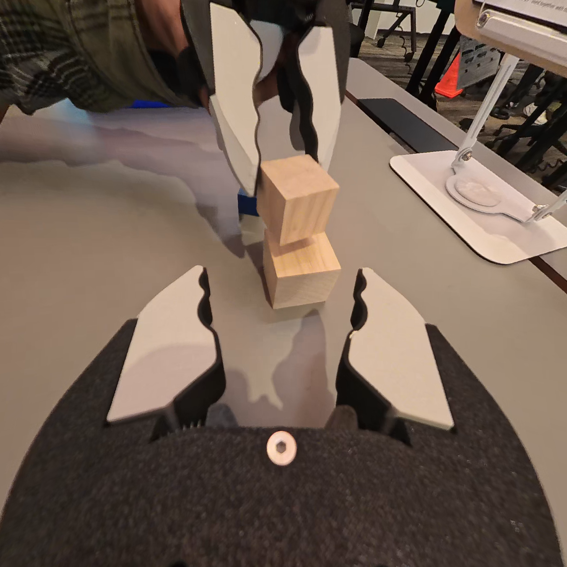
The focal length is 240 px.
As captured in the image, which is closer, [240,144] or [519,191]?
[240,144]

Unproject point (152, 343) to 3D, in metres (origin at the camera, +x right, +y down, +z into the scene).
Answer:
(-0.042, 0.019, 0.077)

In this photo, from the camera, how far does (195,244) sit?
0.244 m

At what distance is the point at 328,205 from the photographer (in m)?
0.154

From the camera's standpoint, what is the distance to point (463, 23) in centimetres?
27.6

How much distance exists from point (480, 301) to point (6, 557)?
0.319 metres

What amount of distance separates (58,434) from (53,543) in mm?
23

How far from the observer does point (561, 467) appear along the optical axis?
0.547 ft

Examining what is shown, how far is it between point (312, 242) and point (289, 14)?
138 mm

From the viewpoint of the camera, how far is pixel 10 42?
18.7cm

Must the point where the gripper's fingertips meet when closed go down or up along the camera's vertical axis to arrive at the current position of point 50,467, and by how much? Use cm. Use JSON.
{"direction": "down", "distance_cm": 4.7}

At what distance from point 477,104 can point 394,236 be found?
3907 millimetres

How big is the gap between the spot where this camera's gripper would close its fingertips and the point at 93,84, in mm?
255

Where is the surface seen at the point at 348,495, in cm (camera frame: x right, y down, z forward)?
(1.2, 3.8, 4.3)

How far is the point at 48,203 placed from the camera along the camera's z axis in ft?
0.831

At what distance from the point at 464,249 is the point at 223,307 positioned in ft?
0.930

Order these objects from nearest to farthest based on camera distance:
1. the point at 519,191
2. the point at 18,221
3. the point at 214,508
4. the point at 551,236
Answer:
the point at 214,508 < the point at 18,221 < the point at 551,236 < the point at 519,191

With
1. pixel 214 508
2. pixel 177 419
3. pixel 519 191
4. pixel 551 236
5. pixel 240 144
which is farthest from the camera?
pixel 519 191

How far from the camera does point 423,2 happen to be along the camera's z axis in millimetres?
3499

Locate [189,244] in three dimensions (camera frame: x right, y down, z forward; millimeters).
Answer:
(-96, -40, 243)

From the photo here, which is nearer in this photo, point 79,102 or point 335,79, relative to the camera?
point 335,79

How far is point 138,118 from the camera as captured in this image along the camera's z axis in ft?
1.217

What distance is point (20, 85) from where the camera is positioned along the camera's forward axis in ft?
0.683

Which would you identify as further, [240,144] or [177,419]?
[240,144]

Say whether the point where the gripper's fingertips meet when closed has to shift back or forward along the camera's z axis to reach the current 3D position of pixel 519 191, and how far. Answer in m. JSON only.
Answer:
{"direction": "forward", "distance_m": 0.223}

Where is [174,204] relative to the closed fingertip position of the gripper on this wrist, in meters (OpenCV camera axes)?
(-0.126, -0.082, 0.130)

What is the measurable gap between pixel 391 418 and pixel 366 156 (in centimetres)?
40.9
